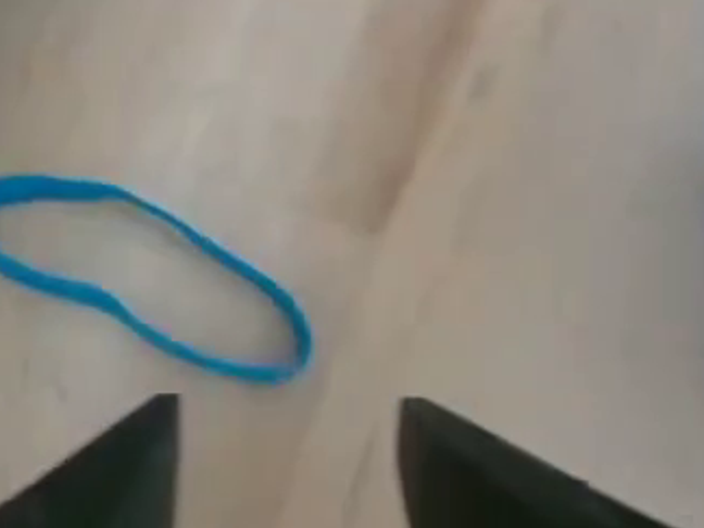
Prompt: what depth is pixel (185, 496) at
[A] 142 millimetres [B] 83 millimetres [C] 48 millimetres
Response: A

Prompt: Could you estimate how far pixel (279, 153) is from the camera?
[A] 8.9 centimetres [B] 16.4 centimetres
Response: B

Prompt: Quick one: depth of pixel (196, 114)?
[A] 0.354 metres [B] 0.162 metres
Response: B

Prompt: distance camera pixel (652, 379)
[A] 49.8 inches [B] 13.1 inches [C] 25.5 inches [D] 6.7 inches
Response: D

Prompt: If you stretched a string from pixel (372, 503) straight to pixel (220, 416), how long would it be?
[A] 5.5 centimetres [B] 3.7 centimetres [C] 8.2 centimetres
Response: B

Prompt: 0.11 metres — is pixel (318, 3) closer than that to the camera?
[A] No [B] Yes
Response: A

